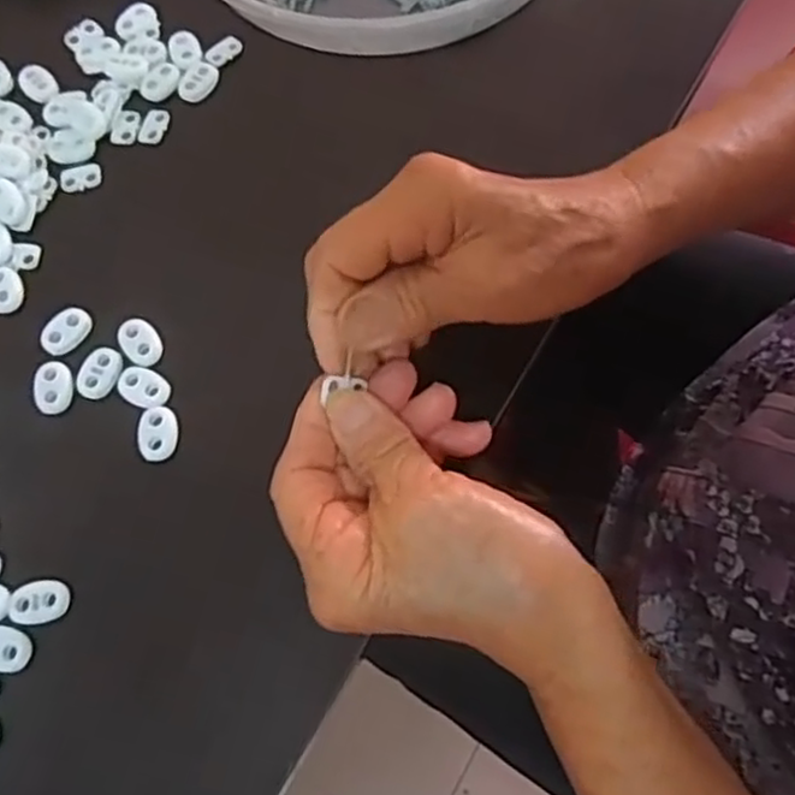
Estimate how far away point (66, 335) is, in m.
0.352
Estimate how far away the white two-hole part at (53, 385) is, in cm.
34.7
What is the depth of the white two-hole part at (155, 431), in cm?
33.4
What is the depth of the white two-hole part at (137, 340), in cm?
34.9
